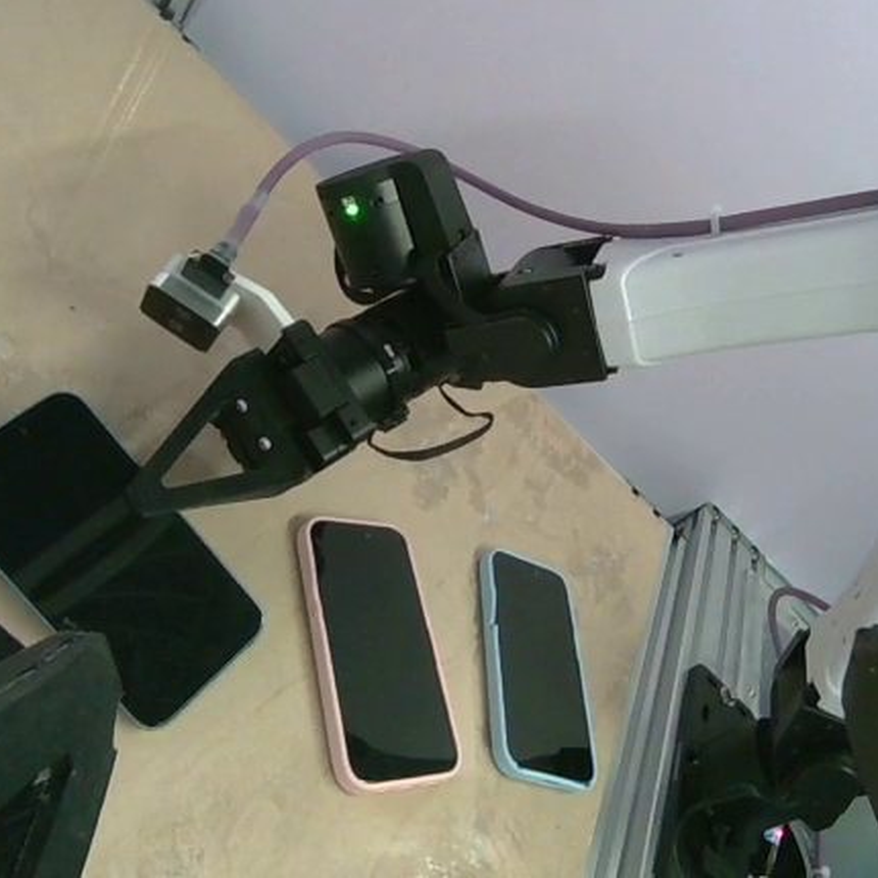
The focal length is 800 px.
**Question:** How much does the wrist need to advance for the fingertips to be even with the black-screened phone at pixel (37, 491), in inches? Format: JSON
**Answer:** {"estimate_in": 9.2}

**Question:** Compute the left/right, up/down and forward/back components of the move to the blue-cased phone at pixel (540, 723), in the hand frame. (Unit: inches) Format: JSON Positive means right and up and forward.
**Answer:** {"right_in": 1.6, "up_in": -12.5, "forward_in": 10.8}

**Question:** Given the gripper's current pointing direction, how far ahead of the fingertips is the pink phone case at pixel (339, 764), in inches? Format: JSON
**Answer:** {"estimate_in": 7.8}

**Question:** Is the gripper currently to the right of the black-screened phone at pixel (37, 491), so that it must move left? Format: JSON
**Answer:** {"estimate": true}

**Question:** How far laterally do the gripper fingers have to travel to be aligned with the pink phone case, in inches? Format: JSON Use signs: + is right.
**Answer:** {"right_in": -2.6}

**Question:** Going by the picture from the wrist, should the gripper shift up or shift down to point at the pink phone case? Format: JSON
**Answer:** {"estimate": "down"}

